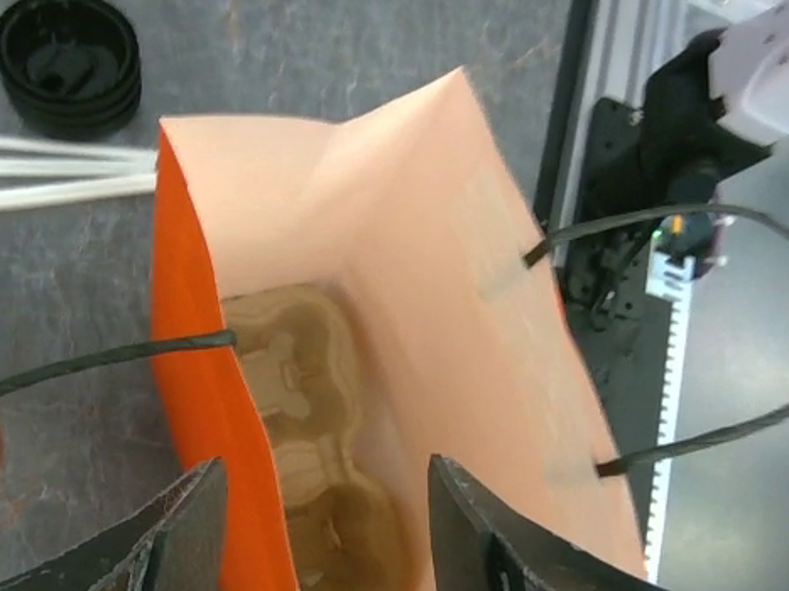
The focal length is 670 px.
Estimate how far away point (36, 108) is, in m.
0.420
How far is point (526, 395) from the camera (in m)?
0.250
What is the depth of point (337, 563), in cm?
41.2
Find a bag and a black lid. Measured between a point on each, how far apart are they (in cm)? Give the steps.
Bag: at (392, 210), depth ≈ 29.2 cm
Black lid: at (65, 49), depth ≈ 43.8 cm
Offset across the image ≈ 25.3 cm
Depth offset = 43.8 - 29.2 = 14.6 cm
Total distance = √(offset across the image² + depth offset²) = √(25.3² + 14.6²) = 29.2 cm
